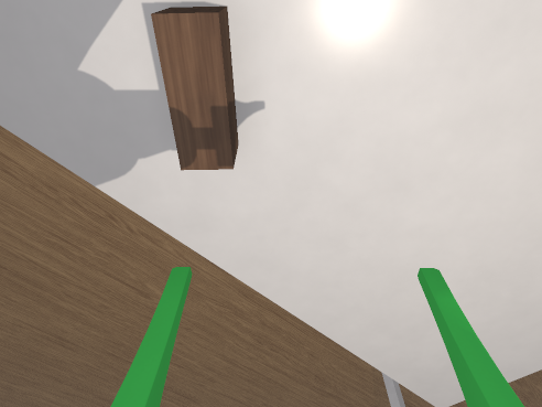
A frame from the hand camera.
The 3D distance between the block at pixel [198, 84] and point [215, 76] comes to 0.015 m.
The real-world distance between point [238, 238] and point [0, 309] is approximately 2.079 m.
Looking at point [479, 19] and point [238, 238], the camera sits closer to point [479, 19].
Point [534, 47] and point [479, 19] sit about 0.062 m from each other.
